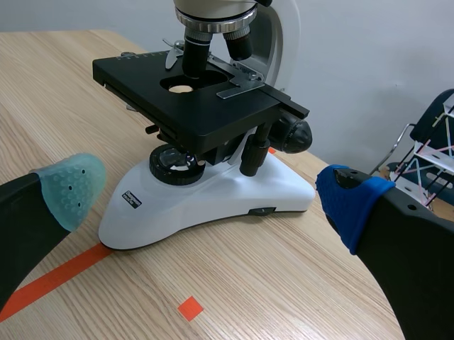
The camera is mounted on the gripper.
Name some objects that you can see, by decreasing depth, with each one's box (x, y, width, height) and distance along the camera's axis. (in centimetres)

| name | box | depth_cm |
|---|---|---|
| dark blue chair | [370, 89, 84, 116] | 125.6 |
| orange square sticker | [178, 296, 26, 26] | 28.8 |
| orange tape strip | [0, 244, 113, 78] | 25.8 |
| white and black microscope | [93, 0, 222, 249] | 25.3 |

